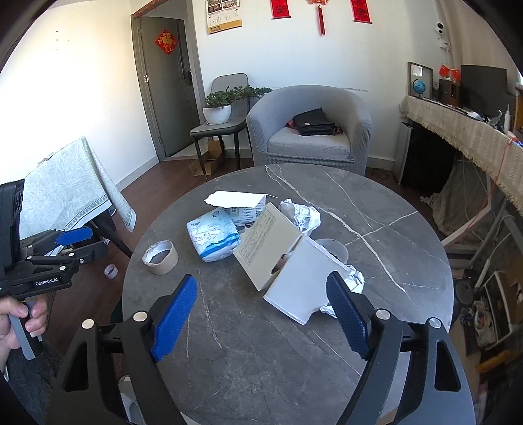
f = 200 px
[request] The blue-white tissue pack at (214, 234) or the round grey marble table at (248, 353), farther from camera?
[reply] The blue-white tissue pack
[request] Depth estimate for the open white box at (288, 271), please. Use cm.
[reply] 16.9 cm
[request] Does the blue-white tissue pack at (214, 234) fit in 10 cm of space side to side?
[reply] Yes
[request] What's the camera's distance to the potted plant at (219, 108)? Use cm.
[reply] 126.9 cm
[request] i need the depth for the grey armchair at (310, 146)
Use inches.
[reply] 40.2 in
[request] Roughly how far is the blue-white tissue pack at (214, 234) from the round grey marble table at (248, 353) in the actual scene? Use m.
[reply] 0.147 m
